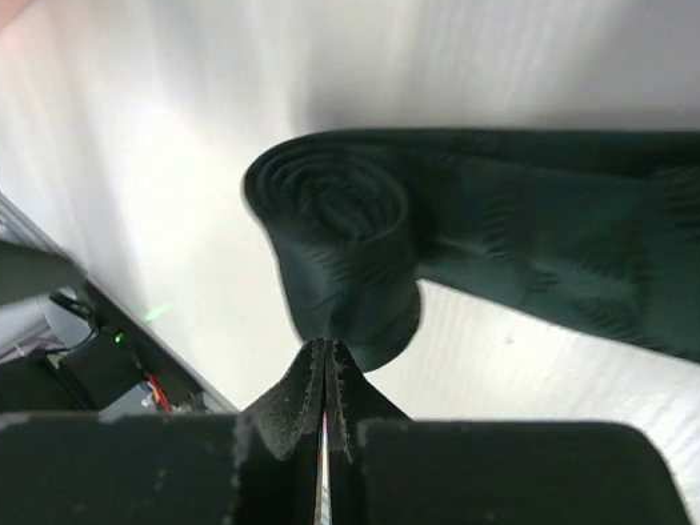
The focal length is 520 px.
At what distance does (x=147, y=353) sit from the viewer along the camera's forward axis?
499 mm

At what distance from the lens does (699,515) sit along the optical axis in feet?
0.64

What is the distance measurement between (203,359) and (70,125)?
0.21 metres

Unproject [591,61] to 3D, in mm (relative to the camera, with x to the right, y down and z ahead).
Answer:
(63, -53, 139)

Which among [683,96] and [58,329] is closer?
[683,96]

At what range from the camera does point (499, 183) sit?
15.7cm

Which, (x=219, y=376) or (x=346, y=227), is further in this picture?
(x=219, y=376)

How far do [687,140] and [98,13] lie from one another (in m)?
0.28

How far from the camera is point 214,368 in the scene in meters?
0.44

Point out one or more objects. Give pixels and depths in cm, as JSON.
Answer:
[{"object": "coil", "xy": [330, 203], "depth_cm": 18.4}]

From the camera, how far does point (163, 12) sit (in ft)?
0.78

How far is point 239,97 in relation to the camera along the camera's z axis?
0.24 metres

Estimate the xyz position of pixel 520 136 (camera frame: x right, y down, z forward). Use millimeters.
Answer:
(48, -36, 151)

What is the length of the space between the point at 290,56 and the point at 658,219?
0.14m

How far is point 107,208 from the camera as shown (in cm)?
39.9

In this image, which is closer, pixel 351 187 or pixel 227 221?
pixel 351 187

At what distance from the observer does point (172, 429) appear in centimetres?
4.0

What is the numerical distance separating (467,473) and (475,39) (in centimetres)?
14.5
